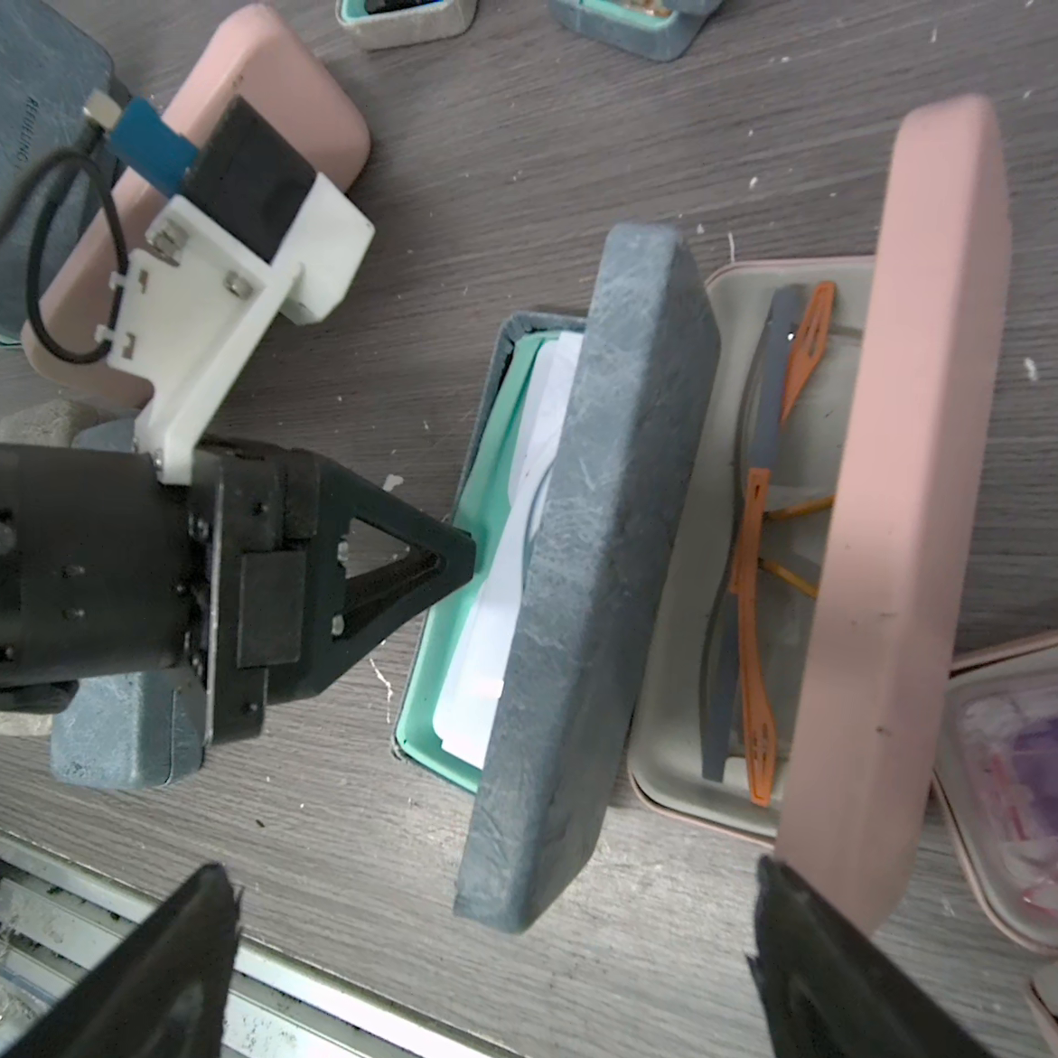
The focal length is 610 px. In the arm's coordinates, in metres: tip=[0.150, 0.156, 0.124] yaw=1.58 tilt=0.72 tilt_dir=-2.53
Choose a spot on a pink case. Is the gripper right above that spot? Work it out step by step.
Pink case: pixel (901, 470)
Spot straight below the gripper: (671, 752)
Offset right in the image ≈ 0.059 m
Offset up in the image ≈ 0.065 m
Image right, in the arm's axes = (cos(yaw), sin(yaw)) = (cos(1.58), sin(1.58)) = (-0.009, 1.000)
Image up, in the arm's axes = (-sin(yaw), cos(yaw)) = (-1.000, -0.009)
Move = offset right × image right + offset up × image up = 0.059 × (-0.009, 1.000) + 0.065 × (-1.000, -0.009) = (-0.066, 0.058) m
Target = tip + move = (0.150, 0.156) + (-0.066, 0.058) = (0.084, 0.214) m
Length of the move = √((-0.066)² + 0.058²) = 0.088 m
Lined up (within 0.02 m)? 0.088 ≥ 0.02, so no
